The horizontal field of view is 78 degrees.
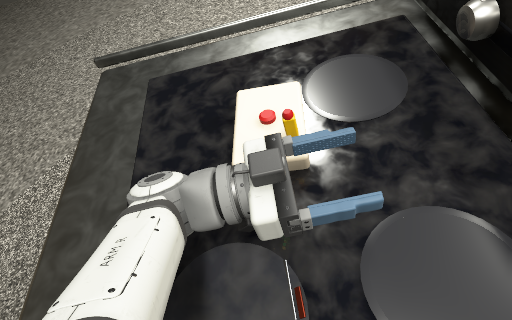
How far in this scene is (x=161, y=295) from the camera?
0.216m

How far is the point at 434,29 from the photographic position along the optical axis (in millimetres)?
646

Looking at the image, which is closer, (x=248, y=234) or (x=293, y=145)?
(x=293, y=145)

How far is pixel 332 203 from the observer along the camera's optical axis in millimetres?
315

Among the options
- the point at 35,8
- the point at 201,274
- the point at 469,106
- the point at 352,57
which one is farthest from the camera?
the point at 35,8

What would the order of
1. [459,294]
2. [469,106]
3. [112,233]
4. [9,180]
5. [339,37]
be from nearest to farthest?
1. [112,233]
2. [459,294]
3. [469,106]
4. [339,37]
5. [9,180]

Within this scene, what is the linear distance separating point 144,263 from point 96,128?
0.554 metres

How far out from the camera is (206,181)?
333mm

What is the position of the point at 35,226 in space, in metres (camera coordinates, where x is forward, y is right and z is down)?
(1.784, -1.250, 0.377)

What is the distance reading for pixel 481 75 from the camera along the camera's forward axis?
545 millimetres

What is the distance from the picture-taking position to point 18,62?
313.3 centimetres

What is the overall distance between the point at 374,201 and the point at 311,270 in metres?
0.136

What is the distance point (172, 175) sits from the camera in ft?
1.172

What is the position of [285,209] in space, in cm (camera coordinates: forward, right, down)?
(30.8, 2.9, 4.8)

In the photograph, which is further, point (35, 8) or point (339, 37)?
point (35, 8)

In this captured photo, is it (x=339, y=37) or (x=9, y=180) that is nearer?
(x=339, y=37)

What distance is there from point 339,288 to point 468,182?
225 mm

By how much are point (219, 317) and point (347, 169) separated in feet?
0.876

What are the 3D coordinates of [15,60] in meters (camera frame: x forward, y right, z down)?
(3.176, -2.427, -1.004)

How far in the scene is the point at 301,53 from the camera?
0.667 m

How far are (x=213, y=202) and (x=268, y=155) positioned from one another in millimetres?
75

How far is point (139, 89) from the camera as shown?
2.424ft

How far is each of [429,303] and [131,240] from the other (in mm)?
314
